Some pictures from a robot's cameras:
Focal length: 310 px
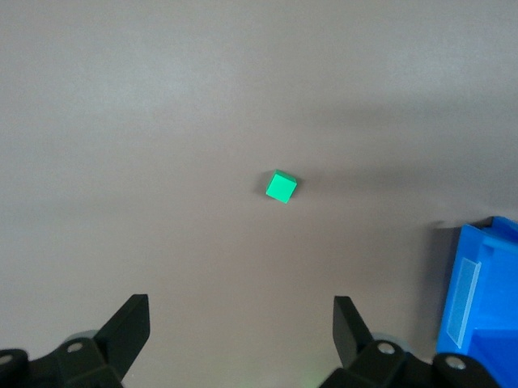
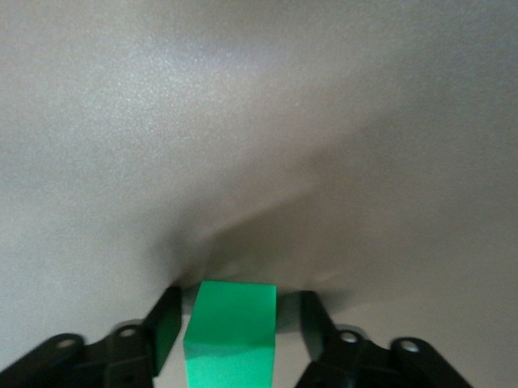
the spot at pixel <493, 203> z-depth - 119 mm.
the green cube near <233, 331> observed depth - 125 mm.
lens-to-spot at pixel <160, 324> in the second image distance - 125 mm.
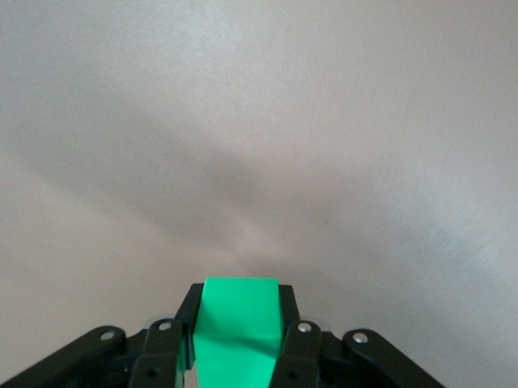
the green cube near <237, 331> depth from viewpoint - 119 mm.
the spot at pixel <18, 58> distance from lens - 204 mm.
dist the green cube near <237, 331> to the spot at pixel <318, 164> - 118 mm.
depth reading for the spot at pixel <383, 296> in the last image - 216 mm.
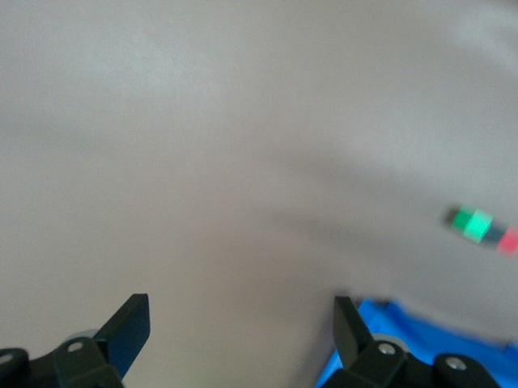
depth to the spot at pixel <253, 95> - 501 mm.
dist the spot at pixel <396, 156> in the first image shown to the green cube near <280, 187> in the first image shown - 183 mm.
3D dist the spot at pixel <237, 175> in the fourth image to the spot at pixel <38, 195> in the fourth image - 336 mm.
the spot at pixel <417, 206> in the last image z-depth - 553 mm.
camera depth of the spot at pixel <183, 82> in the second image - 108 mm.
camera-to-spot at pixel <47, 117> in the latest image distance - 496 mm.
